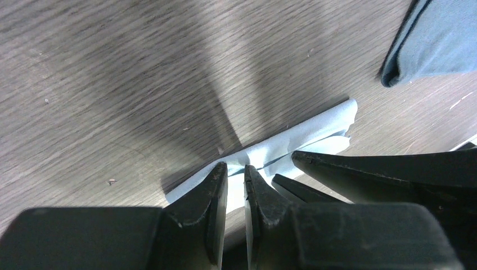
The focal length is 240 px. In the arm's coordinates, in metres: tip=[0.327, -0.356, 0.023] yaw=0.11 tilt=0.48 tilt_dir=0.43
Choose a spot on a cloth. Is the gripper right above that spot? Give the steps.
Cloth: at (315, 136)
Where the gripper would land: (233, 164)
Offset right in the image ≈ 0.061 m
Offset up in the image ≈ 0.002 m
Image right, in the arm's axes = (cos(yaw), sin(yaw)) = (cos(0.11), sin(0.11)) = (0.994, 0.110)
Image up, in the arm's axes = (-sin(yaw), cos(yaw)) = (-0.110, 0.994)
Move = offset right × image right + offset up × image up = 0.061 × (0.994, 0.110) + 0.002 × (-0.110, 0.994) = (0.060, 0.009) m
Goal = tip + move = (0.327, -0.356) + (0.060, 0.009) = (0.387, -0.347) m
Distance to move = √(0.060² + 0.009²) = 0.061 m
Lined up (within 0.02 m)? 0.061 ≥ 0.02, so no
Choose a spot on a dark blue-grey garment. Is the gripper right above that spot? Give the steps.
Dark blue-grey garment: at (432, 50)
Where the gripper would land: (233, 164)
Offset right in the image ≈ 0.144 m
Offset up in the image ≈ 0.049 m
Image right, in the arm's axes = (cos(yaw), sin(yaw)) = (cos(0.11), sin(0.11)) = (0.994, 0.110)
Image up, in the arm's axes = (-sin(yaw), cos(yaw)) = (-0.110, 0.994)
Move = offset right × image right + offset up × image up = 0.144 × (0.994, 0.110) + 0.049 × (-0.110, 0.994) = (0.138, 0.065) m
Goal = tip + move = (0.327, -0.356) + (0.138, 0.065) = (0.465, -0.291) m
Distance to move = √(0.138² + 0.065²) = 0.153 m
Lined up (within 0.02 m)? 0.153 ≥ 0.02, so no
